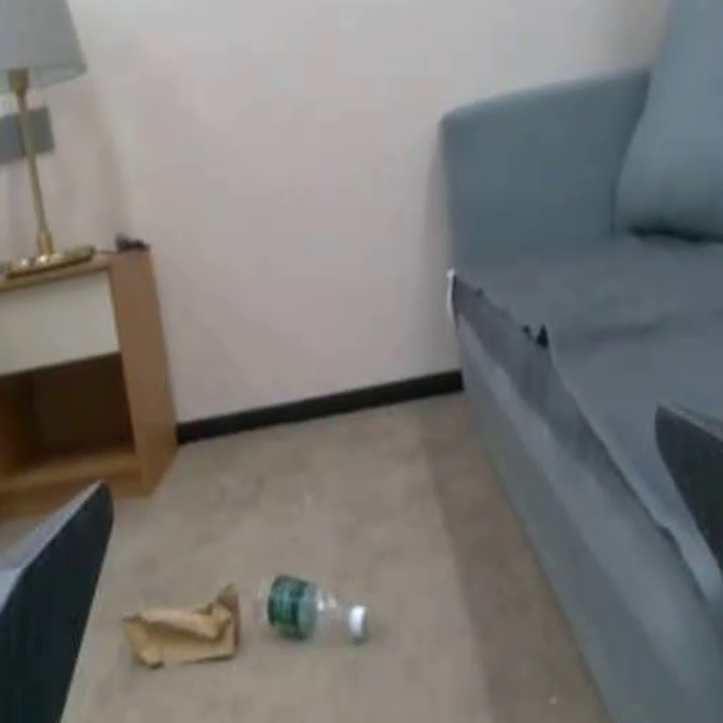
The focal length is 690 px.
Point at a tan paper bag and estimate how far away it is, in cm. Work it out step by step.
Location: (172, 636)
Edge pixels: (132, 649), (239, 618)
Size in pixels = √((239 - 132)² + (649 - 618)²) = 111 px
Real size ≈ 16.6 cm
Distance = focal length · real size / size in pixels = 690 · 16.6 / 111 = 103.2 cm
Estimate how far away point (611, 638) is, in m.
0.623
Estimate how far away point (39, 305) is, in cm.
155.9
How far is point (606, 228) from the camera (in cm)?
162.6
